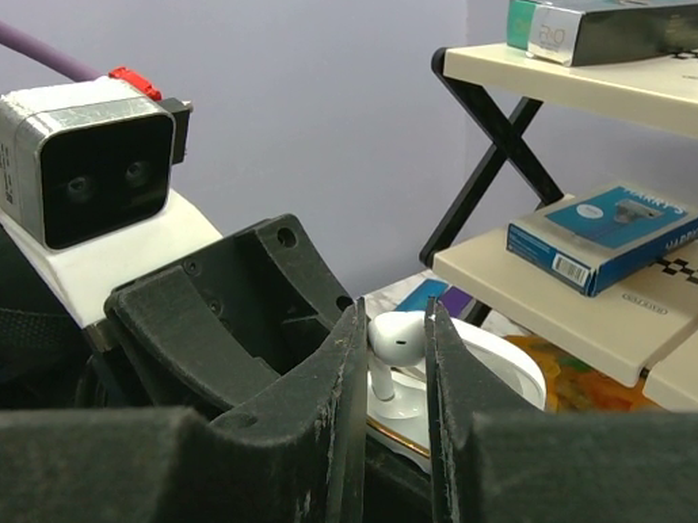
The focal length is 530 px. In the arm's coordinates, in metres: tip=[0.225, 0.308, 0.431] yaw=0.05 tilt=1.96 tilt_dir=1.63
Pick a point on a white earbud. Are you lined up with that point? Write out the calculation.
White earbud: pixel (395, 329)
Where the gripper would land if lowered straight down: (399, 377)
Offset right in the picture ≈ 0.000 m
Offset up in the picture ≈ -0.010 m, ignoring height (the point only appears above the landing spot because of the viewpoint)
Picture right, in the arm's axes = (cos(yaw), sin(yaw)) = (cos(0.05), sin(0.05)) = (0.999, 0.050)
Picture up, in the arm's axes = (-sin(yaw), cos(yaw)) = (-0.050, 0.999)
Move = offset right * picture right + offset up * picture up = 0.000 * (0.999, 0.050) + (-0.010) * (-0.050, 0.999) = (0.001, -0.010) m
Goal = tip + move = (0.225, 0.308) + (0.001, -0.010) = (0.226, 0.298) m
Length of the move = sqrt(0.001^2 + (-0.010)^2) = 0.010 m
Lined up (within 0.02 m)? 0.010 < 0.02, so yes
